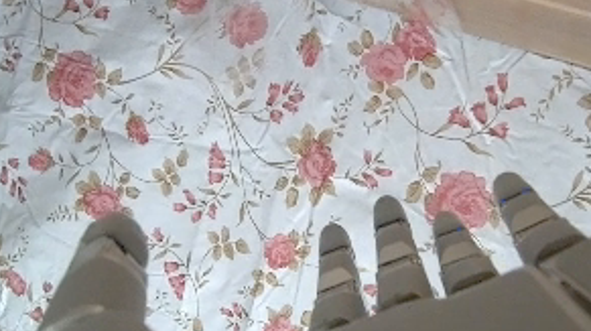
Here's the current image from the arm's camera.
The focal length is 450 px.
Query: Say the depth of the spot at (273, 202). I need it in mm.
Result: 653 mm
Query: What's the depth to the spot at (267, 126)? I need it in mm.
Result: 656 mm
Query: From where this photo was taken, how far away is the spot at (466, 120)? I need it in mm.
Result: 577 mm
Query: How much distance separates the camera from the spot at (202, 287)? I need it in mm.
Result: 695 mm
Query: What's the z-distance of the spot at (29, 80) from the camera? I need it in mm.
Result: 733 mm
